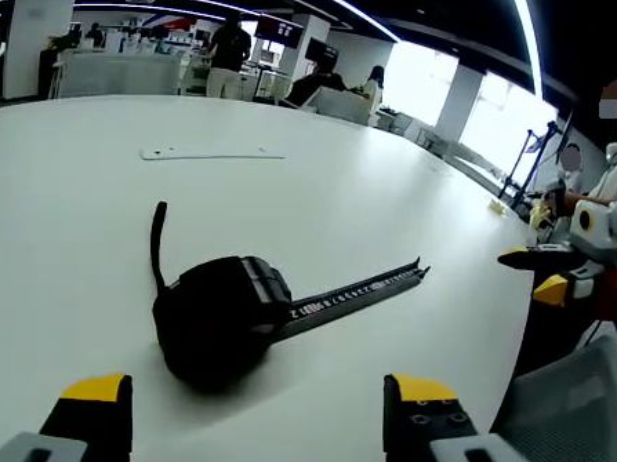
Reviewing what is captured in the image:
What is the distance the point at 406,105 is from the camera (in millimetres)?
5820

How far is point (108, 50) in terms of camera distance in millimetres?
3399

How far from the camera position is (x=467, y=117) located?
195.40 inches

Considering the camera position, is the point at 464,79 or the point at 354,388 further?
the point at 464,79

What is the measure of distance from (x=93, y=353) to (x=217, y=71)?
306.6 centimetres

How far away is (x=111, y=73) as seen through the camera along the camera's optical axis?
2.455ft

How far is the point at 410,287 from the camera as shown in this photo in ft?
1.198

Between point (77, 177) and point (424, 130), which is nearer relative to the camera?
point (77, 177)

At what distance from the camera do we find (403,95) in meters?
5.815

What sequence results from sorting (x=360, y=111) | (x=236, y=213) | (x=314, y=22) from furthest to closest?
1. (x=314, y=22)
2. (x=360, y=111)
3. (x=236, y=213)

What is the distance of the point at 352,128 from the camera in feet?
4.570

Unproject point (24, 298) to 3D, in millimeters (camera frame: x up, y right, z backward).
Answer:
(-54, -235, -150)

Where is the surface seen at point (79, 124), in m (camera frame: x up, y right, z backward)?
(0.254, -0.503, -0.473)

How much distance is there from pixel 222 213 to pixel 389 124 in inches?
226.74

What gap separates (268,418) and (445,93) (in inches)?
259.81

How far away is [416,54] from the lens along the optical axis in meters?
5.447

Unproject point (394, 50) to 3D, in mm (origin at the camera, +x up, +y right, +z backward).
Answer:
(4282, 2161, -5762)

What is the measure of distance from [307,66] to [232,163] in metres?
4.458

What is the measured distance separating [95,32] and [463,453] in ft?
21.694

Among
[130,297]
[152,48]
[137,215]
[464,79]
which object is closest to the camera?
[130,297]

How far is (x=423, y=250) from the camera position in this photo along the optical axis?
477 millimetres

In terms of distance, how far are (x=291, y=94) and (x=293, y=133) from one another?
243.7cm

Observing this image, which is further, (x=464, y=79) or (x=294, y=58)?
(x=464, y=79)
